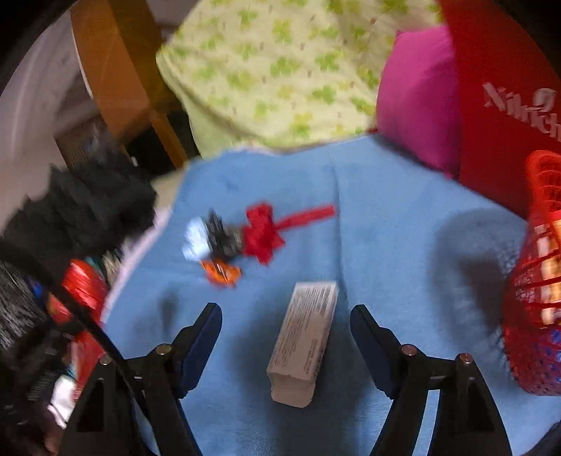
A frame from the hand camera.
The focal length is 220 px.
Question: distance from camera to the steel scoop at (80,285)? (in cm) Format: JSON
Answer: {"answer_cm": null}

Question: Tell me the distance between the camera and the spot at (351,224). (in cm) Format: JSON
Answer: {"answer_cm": 28.6}

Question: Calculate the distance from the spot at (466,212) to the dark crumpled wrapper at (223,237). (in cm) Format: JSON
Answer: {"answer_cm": 36.6}

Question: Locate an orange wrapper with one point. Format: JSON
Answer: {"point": [223, 272]}

